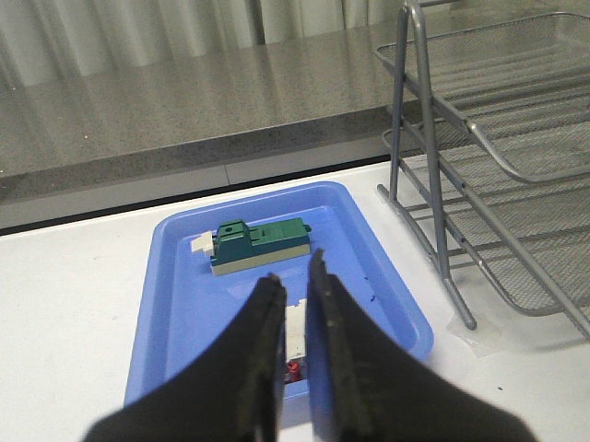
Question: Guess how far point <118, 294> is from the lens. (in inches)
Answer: 21.1 inches

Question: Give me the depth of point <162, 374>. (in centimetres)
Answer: 41.8 centimetres

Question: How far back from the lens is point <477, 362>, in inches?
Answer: 15.3 inches

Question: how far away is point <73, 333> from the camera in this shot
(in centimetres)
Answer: 49.2 centimetres

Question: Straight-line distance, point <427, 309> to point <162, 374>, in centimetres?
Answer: 25.7 centimetres

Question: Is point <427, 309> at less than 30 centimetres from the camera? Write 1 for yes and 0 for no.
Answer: 0

